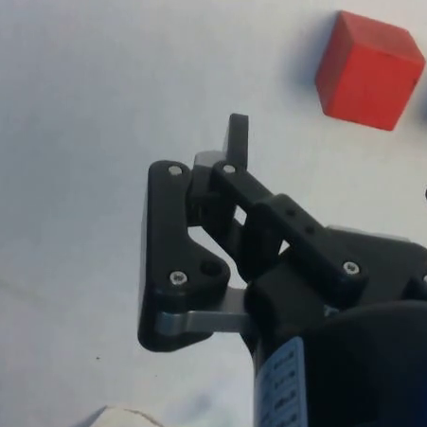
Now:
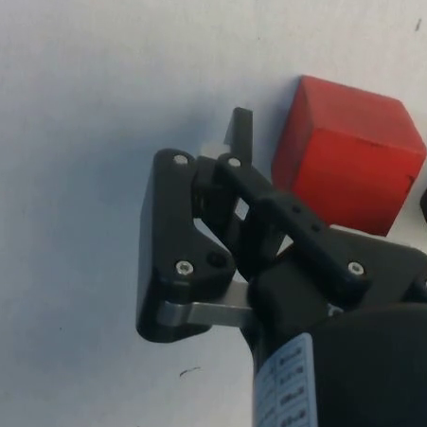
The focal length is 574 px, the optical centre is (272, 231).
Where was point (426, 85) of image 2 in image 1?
[425, 19]
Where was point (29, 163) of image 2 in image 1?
[143, 73]
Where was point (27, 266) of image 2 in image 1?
[131, 153]
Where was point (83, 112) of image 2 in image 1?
[185, 35]
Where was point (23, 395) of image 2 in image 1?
[114, 259]
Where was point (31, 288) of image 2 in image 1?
[132, 171]
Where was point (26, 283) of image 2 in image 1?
[129, 167]
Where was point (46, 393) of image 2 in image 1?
[132, 258]
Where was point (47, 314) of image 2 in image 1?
[141, 192]
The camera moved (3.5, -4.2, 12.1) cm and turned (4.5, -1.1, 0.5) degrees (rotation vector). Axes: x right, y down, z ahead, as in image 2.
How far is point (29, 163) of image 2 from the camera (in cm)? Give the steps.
Match in image 1: (143, 73)
Lens distortion: small
With the camera's turn undone = (143, 73) rotated by (-4.5, 1.1, -0.5) degrees = (156, 122)
Disparity in x = 156 − 29 = 127 px
Pixels from centre = 156 − 272 = -116 px
Depth = (focal length × move right − pixels from centre × move ahead) / disparity = (574 × 3.5 − (-116) × 12.1) / 127 = (2009 − (-1403.6)) / 127 = 3412.6 / 127 = 26.9 cm
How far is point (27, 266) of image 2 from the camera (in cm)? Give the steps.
Match in image 1: (131, 153)
Lens distortion: small
With the camera's turn undone = (131, 153) rotated by (-4.5, 1.1, -0.5) degrees = (143, 200)
Disparity in x = 143 − 27 = 116 px
Pixels from centre = 143 − 272 = -129 px
Depth = (focal length × move right − pixels from centre × move ahead) / disparity = (574 × 3.5 − (-129) × 12.1) / 116 = (2009 − (-1560.9)) / 116 = 3569.9 / 116 = 30.8 cm
